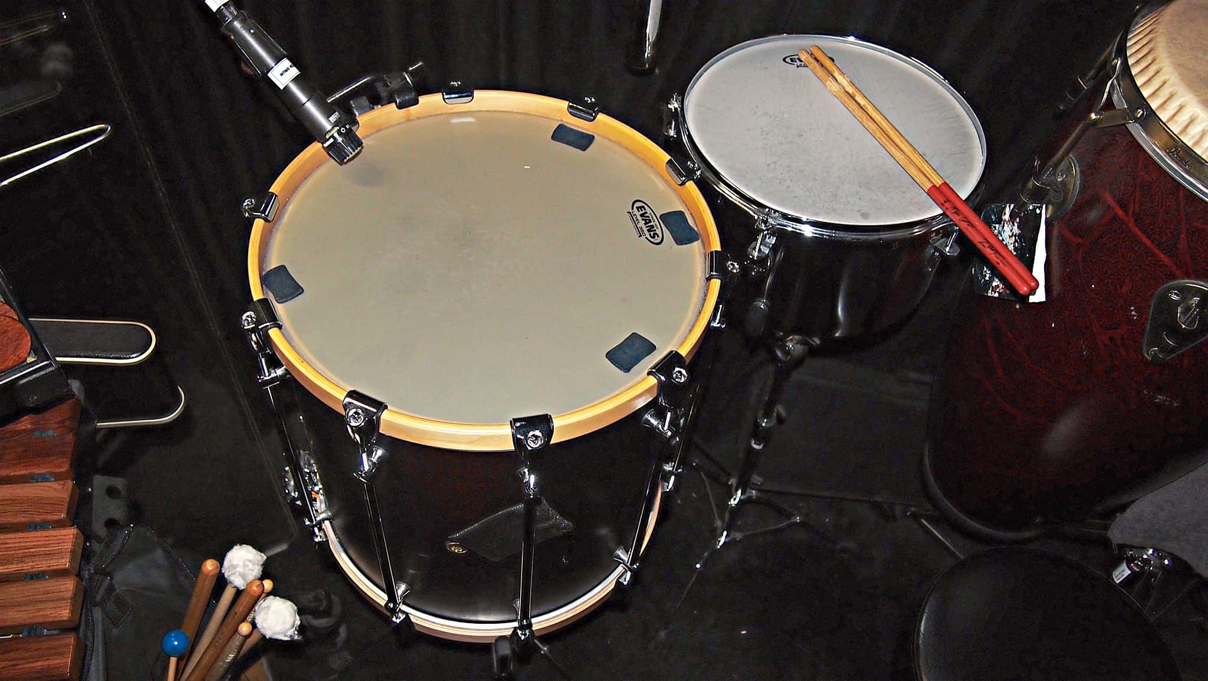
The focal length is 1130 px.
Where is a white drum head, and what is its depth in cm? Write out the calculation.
Location: (485, 268)
Edges: (260, 264), (702, 268)
Apparent size = √((702 − 260)² + (268 − 264)²) = 442 px
Physical size ≈ 46.8 cm
Distance = focal length × physical size ÷ apparent size = 1130 × 46.8 ÷ 442 = 119.6 cm
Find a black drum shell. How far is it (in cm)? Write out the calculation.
Location: (473, 497)
Edges: (325, 494), (637, 523)
Apparent size = √((637 − 325)² + (523 − 494)²) = 313 px
Physical size ≈ 33.5 cm
Distance = focal length × physical size ÷ apparent size = 1130 × 33.5 ÷ 313 = 120.9 cm
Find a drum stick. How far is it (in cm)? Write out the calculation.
Location: (918, 171)
Edges: (804, 50), (1032, 292)
Apparent size = √((1032 − 804)² + (292 − 50)²) = 332 px
Physical size ≈ 37.1 cm
Distance = focal length × physical size ÷ apparent size = 1130 × 37.1 ÷ 332 = 126.3 cm
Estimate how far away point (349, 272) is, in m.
1.172
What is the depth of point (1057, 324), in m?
1.226
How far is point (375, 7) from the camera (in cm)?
142.0
